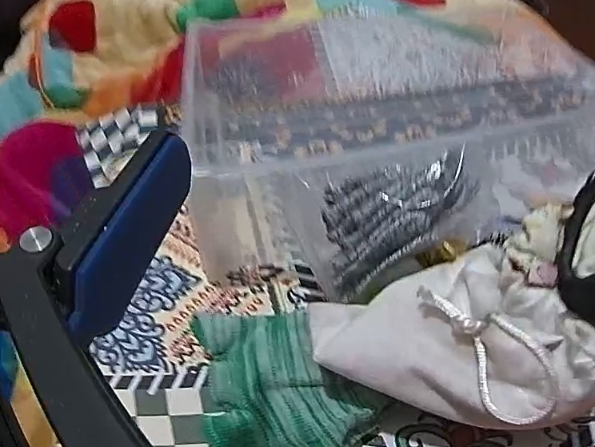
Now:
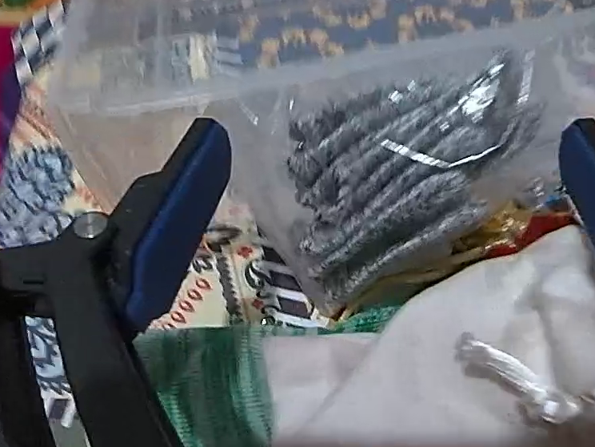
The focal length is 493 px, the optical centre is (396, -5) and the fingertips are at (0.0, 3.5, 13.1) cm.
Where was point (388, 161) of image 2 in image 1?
[383, 207]
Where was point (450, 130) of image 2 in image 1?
[418, 190]
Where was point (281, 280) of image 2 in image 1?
[312, 298]
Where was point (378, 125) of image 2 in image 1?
[378, 189]
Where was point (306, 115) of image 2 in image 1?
[335, 184]
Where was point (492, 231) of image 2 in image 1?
[448, 256]
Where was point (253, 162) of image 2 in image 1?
[299, 215]
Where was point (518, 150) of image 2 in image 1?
[462, 205]
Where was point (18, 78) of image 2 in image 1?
[87, 170]
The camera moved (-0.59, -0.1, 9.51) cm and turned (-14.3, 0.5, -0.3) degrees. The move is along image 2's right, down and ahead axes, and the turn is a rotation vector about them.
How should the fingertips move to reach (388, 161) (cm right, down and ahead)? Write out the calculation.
Same point in image 1: (383, 207)
Lens distortion: too large to triangulate
Estimated depth ~ 11.4 cm
Right of the camera ~ -0.2 cm
Down from the camera ~ 4.0 cm
From the fingertips = (right, down, depth) - fingertips = (-0.2, 4.0, 11.4) - (0.0, 3.5, 13.1) = (-0.2, 0.5, -1.7) cm
Would closing now pinch that exact spot? yes
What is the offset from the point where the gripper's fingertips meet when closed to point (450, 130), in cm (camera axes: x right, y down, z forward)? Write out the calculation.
Same point in image 1: (418, 190)
Lens distortion: too large to triangulate
Estimated depth ~ 11.6 cm
Right of the camera = (x - centre x) * depth / focal length = (450 - 396) * 11.6 / 493 = 1.3 cm
Down from the camera = (y - centre y) * depth / focal length = (130 - (-5)) * 11.6 / 493 = 3.2 cm
From the fingertips = (right, down, depth) - fingertips = (1.3, 3.2, 11.6) - (0.0, 3.5, 13.1) = (1.3, -0.3, -1.5) cm
Would closing now pinch that exact spot? yes
